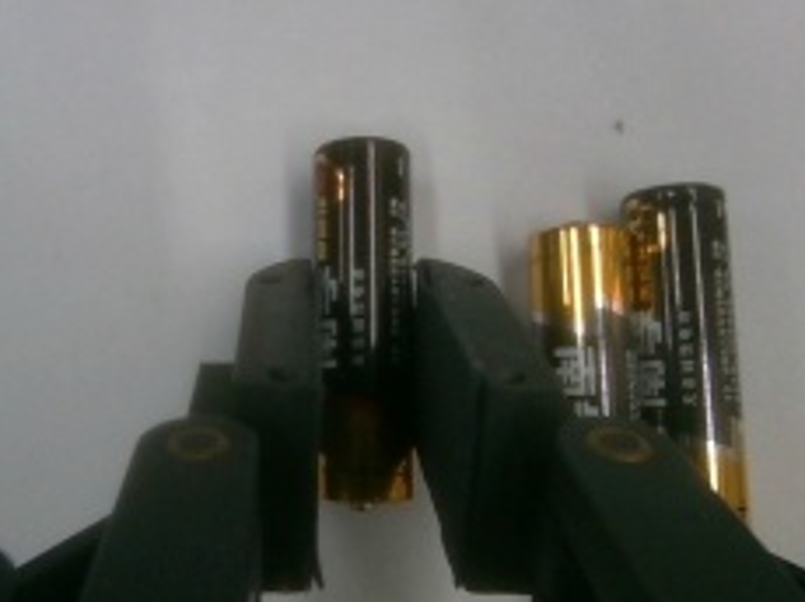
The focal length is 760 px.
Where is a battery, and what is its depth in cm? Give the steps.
Location: (362, 197)
Edges: (361, 137), (372, 501)
Span in the image = √((372 - 361)² + (501 - 137)²) = 364 px
True span ≈ 4.2 cm
Depth = focal length · true span / span in the image = 760 · 4.2 / 364 = 8.8 cm
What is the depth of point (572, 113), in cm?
12.0
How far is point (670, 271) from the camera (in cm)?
10.5
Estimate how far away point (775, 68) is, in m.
0.122
